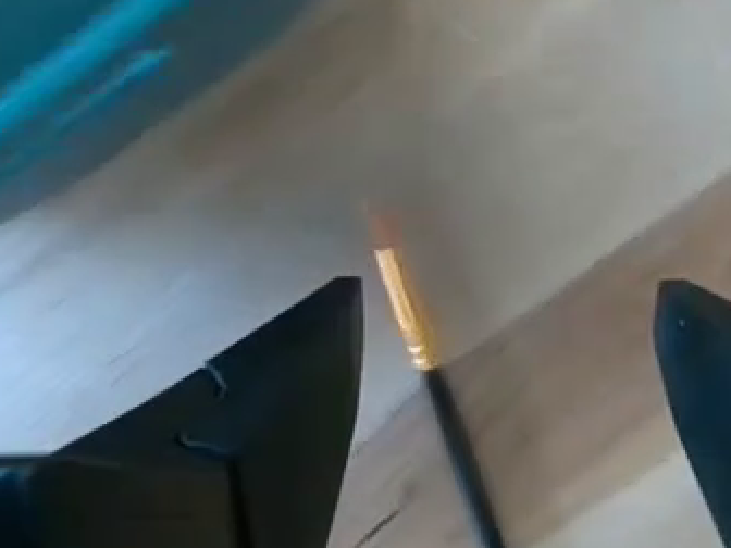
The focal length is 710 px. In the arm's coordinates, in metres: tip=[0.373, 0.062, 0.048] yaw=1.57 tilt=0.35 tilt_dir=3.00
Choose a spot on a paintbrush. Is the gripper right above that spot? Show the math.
Paintbrush: pixel (416, 331)
Where the gripper would land: (481, 286)
Gap right in the picture ≈ -0.013 m
Gap up in the picture ≈ -0.010 m
Picture right, in the arm's axes = (cos(yaw), sin(yaw)) = (cos(1.57), sin(1.57)) = (0.001, 1.000)
Picture up, in the arm's axes = (-sin(yaw), cos(yaw)) = (-1.000, 0.001)
Move = gap right * picture right + gap up * picture up = -0.013 * (0.001, 1.000) + (-0.010) * (-1.000, 0.001) = (0.010, -0.013) m
New position = tip + move = (0.373, 0.062) + (0.010, -0.013) = (0.383, 0.049) m
Length of the move = sqrt(0.010^2 + (-0.013)^2) = 0.016 m
Lined up (within 0.02 m)? 0.016 < 0.02, so yes
